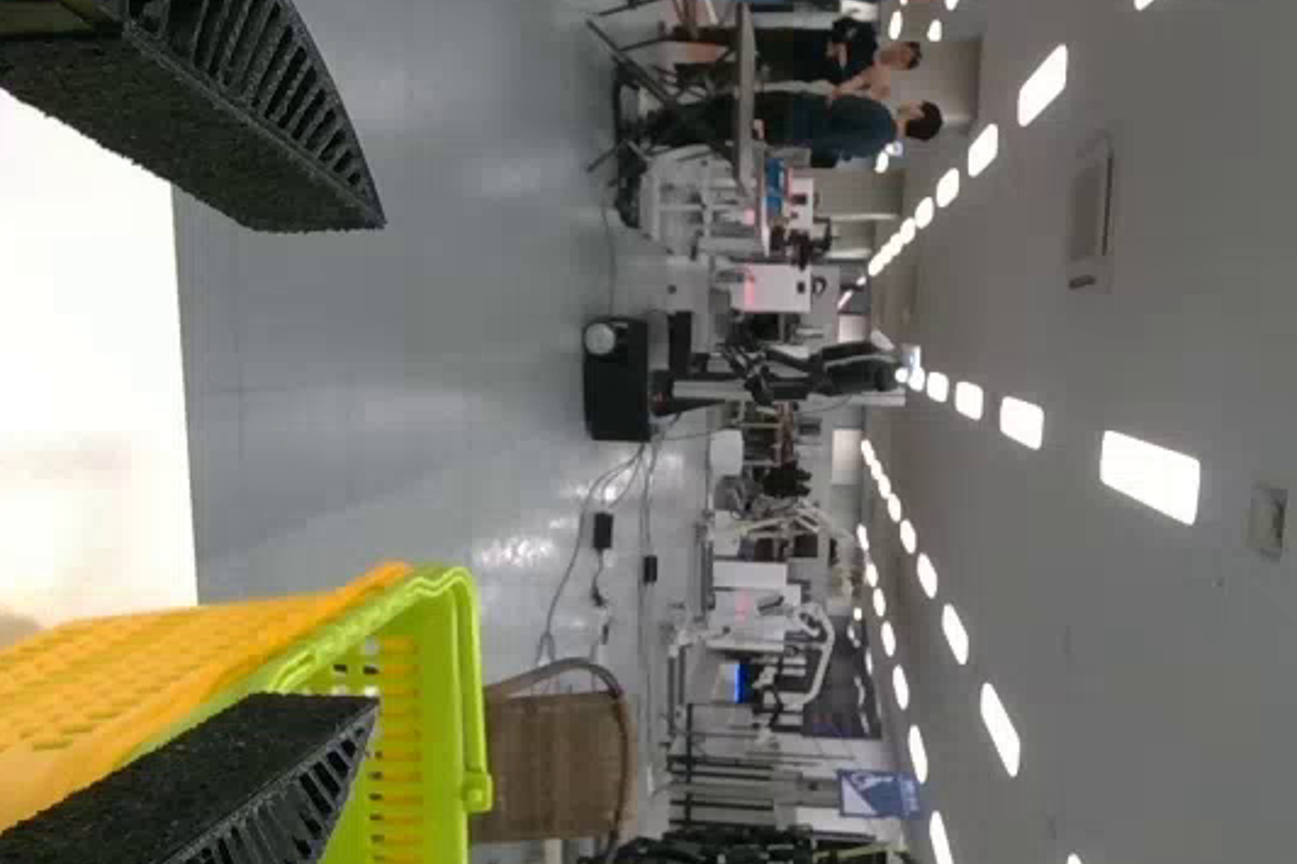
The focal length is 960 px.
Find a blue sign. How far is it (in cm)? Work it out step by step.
Location: (869, 792)
Opposite edges: (839, 792), (919, 796)
Size in pixels = sqrt((919 - 839)**2 + (796 - 792)**2) = 80 px
Actual size ~ 59.2 cm
Depth = focal length * actual size / size in pixels = 960 * 59.2 / 80 = 710.4 cm
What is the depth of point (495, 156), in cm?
330.3
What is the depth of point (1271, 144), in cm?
347.5
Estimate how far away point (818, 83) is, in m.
6.221
